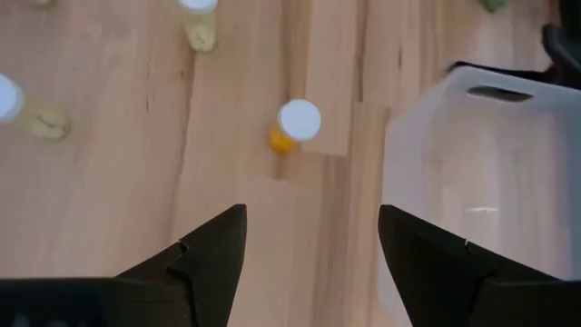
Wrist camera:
Prompt: Say whether the arm needs to shift left or right to align with the bottle near column 198, row 14.
Response: left

Prompt: sideways and vertical correction to aim the gripper at the round white cap near column 300, row 114? Answer in m.
Response: 0.003 to the left, 0.020 up

Prompt: how far ahead along the gripper direction is the bottle near column 198, row 14
Answer in m. Just the number.
Response: 0.119

Prompt: How far does the hand have to reach forward to get level with the round white cap near column 300, row 114? Answer in m. Just the number.
Response: 0.091

